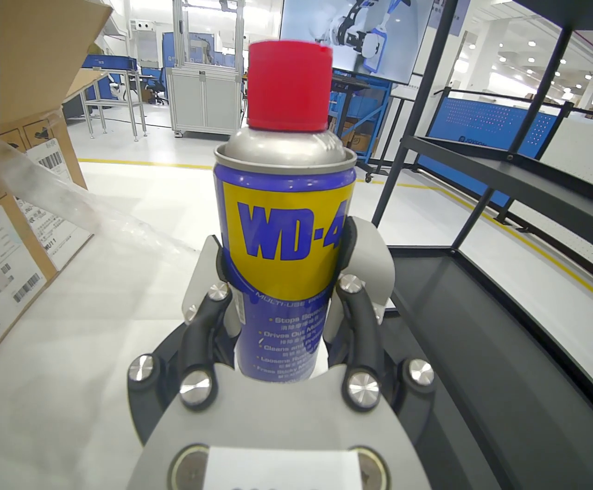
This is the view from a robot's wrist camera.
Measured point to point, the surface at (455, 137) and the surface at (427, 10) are 1.55 metres apart.
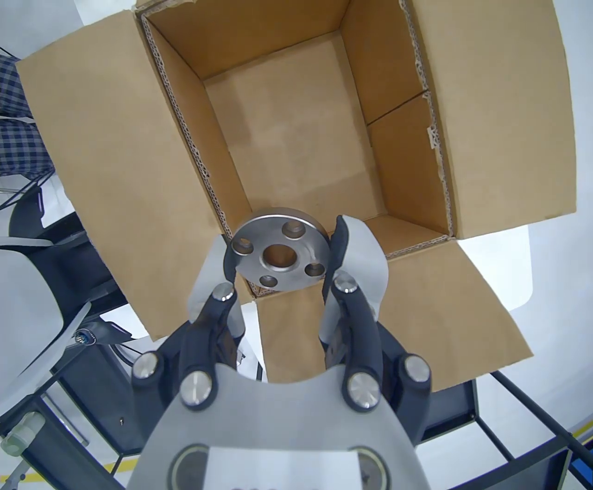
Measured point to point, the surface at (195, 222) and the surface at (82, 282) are 0.61 metres apart.
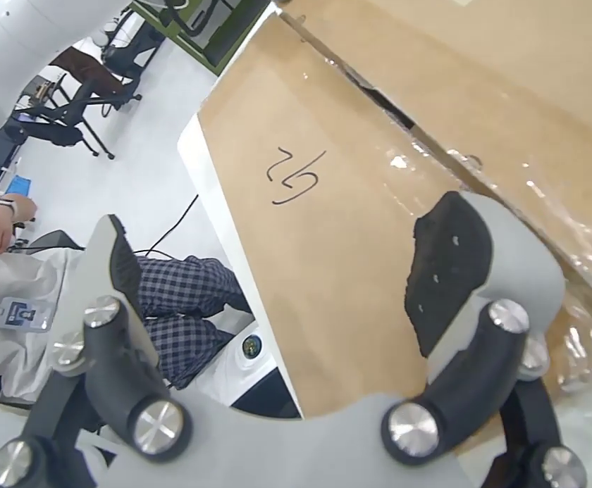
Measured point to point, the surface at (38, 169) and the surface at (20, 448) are 4.65 metres apart.
